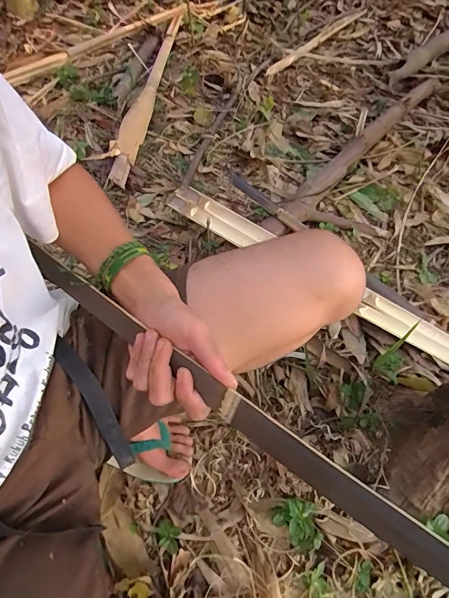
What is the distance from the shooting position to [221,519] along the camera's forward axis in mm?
644

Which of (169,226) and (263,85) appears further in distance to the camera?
(263,85)

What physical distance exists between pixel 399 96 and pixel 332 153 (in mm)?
461

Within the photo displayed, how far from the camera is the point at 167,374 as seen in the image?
35.1 cm

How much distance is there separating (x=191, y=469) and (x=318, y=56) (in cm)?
146.9

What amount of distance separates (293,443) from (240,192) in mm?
845

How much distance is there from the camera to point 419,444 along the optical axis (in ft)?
2.033

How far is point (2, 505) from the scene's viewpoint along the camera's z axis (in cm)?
38.2

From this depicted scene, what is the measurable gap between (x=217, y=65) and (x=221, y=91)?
165 millimetres

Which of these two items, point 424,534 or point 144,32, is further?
point 144,32

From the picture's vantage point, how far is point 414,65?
136.3cm

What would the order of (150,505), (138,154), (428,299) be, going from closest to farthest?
(150,505), (428,299), (138,154)

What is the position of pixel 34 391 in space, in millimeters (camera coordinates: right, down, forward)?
(-198, 96, 414)

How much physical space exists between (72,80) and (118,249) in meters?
1.117

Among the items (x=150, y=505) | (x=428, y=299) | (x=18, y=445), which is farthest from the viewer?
(x=428, y=299)

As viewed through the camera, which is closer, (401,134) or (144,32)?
(401,134)

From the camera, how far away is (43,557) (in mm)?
397

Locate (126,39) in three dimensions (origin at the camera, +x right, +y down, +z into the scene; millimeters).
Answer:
(-344, -916, 1401)

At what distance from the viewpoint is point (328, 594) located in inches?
23.33

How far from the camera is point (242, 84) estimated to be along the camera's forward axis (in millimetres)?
1316

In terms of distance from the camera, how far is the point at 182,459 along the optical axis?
26.53 inches

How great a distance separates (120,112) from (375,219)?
81.8 cm

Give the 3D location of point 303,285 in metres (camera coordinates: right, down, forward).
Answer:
(0.086, -0.015, 0.433)
